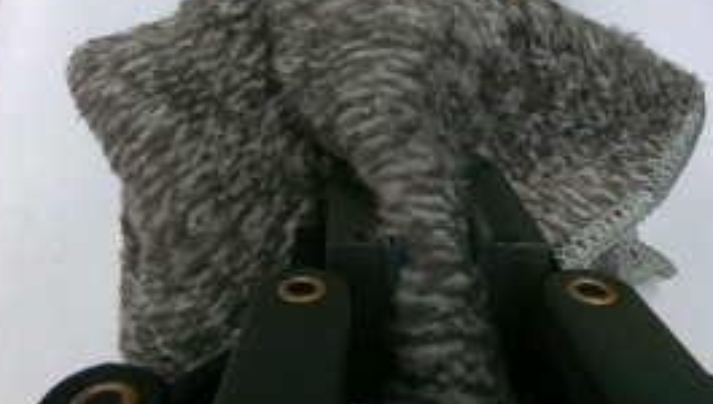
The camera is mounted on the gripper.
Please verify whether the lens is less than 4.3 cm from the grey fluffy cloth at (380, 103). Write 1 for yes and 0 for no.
0

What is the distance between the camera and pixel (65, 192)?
19.9 cm

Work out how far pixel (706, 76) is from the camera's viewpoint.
18.6 cm

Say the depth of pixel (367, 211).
8.1 cm

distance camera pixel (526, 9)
9.3 cm

